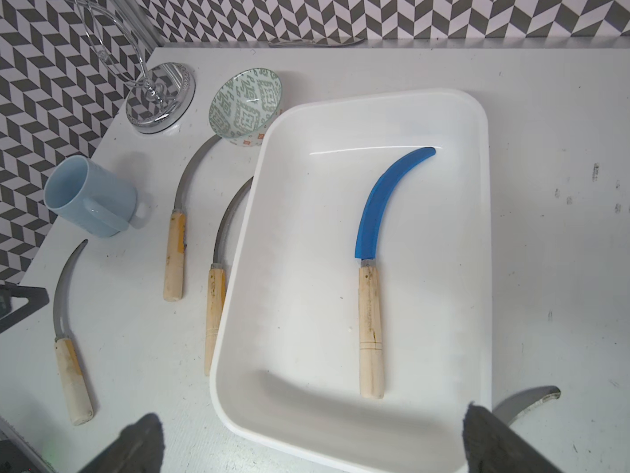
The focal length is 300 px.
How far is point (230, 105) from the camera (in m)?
0.476
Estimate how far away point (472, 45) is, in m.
0.416
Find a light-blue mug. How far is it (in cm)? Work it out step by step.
Pixel: (91, 199)
Opposite edges: (75, 225), (107, 170)
Apparent size = sqrt((107 - 75)^2 + (225 - 170)^2) = 64 px
Physical size ≈ 9.7 cm
Depth = focal length * physical size / apparent size = 300 * 9.7 / 64 = 45.5 cm
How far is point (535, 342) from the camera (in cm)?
28.1
